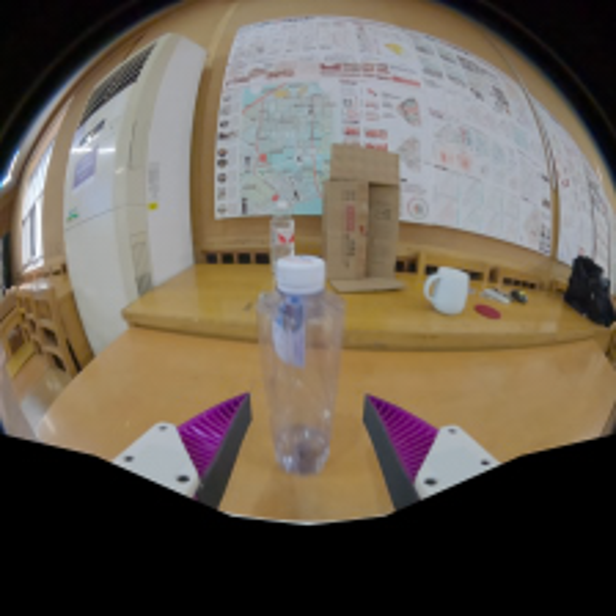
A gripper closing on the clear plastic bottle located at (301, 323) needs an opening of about 5 cm.
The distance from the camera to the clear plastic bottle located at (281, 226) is 65 cm.
